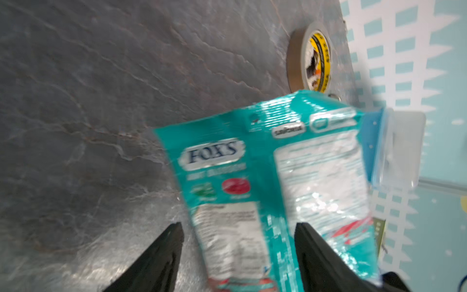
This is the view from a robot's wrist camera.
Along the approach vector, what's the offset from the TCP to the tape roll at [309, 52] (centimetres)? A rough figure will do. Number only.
18

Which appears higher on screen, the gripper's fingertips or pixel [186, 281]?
the gripper's fingertips

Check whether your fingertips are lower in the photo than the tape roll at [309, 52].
yes

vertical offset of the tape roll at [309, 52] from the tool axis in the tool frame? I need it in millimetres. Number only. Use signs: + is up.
89

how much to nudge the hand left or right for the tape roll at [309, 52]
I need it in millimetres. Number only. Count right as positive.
98

